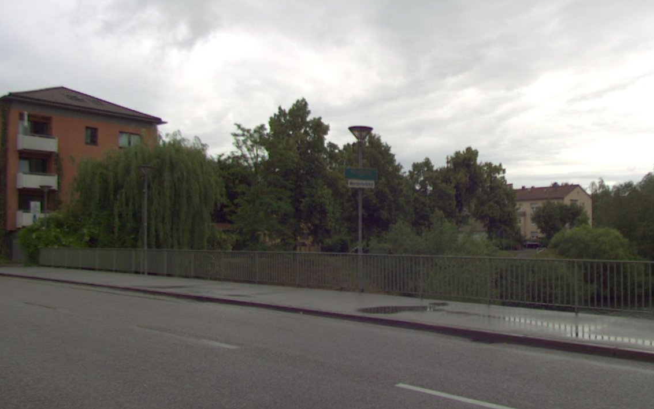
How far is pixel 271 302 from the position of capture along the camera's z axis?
13.5 m

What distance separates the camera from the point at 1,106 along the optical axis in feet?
150

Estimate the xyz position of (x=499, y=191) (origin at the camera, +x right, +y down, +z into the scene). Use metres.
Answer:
(23.69, -1.74, 76.99)

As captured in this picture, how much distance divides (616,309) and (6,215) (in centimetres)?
4545

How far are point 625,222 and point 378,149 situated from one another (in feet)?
109

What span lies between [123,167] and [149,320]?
85.5 ft

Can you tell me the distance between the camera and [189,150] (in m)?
39.5

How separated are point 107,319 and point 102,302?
375 cm

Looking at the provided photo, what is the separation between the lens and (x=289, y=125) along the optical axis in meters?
51.6

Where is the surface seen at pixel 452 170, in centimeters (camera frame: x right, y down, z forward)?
(1654, -437, 7475)

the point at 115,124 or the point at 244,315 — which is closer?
the point at 244,315

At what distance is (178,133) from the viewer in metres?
41.1

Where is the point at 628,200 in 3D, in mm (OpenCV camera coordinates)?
(35349, -445, 63883)

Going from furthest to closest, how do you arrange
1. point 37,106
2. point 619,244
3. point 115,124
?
point 619,244
point 115,124
point 37,106

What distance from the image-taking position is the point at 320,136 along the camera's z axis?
163ft

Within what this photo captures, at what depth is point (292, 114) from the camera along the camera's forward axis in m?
50.5

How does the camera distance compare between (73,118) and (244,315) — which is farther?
(73,118)

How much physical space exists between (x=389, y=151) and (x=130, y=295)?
44.1 meters

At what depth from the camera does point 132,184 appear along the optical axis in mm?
35534

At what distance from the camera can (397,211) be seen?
58.5m

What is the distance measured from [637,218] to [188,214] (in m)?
51.7

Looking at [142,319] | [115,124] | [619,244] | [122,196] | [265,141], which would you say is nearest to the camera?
[142,319]

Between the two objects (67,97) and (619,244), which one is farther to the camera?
(619,244)
